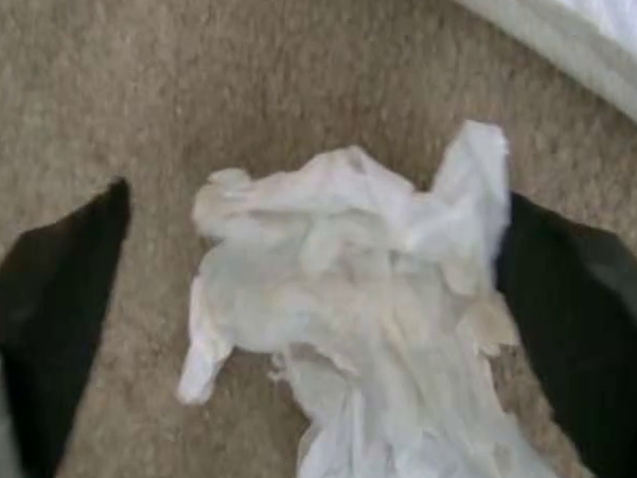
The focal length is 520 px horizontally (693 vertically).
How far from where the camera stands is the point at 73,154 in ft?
0.436

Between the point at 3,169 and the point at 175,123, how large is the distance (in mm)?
52

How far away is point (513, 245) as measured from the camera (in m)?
0.121

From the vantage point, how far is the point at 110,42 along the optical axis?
127 mm

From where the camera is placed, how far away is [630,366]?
0.298ft

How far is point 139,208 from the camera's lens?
0.134 meters

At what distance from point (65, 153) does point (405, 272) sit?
9.3cm

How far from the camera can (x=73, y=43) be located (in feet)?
0.417

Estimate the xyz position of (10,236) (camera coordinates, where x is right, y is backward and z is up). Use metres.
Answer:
(-0.089, -0.138, 0.000)

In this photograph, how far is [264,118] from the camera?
12.8cm

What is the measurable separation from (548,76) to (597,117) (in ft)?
0.043

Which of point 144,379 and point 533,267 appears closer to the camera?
point 533,267

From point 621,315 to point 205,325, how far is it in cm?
9.1

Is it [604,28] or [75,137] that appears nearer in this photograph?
[604,28]

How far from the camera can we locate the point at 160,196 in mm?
133

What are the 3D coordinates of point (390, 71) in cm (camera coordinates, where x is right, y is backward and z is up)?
(1.7, -12.5, 3.0)

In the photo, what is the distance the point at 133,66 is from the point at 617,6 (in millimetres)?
109

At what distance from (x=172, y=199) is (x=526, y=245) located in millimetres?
86

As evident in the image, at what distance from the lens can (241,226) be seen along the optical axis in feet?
0.429

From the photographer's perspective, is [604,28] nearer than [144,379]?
Yes

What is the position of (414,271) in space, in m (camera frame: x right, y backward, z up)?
(0.023, -0.129, -0.006)
